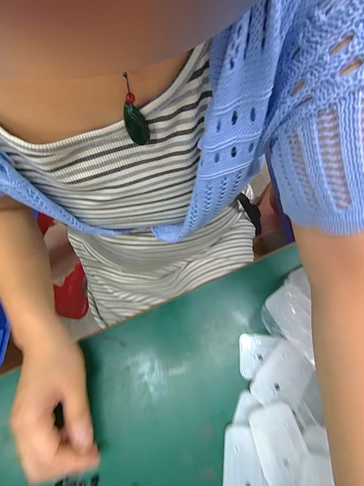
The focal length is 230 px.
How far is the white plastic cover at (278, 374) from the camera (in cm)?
23.6
